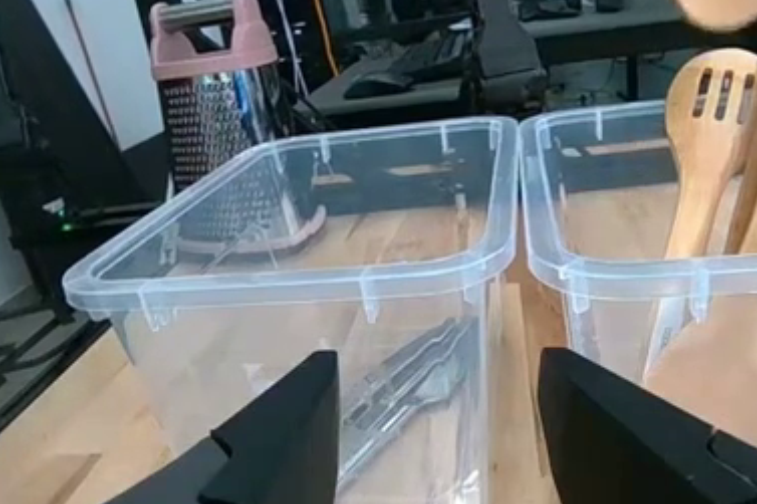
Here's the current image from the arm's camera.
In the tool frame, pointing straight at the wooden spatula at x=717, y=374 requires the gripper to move down.
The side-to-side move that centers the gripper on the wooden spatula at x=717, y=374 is 0.097 meters right.
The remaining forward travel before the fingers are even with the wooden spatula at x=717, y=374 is 0.085 meters.
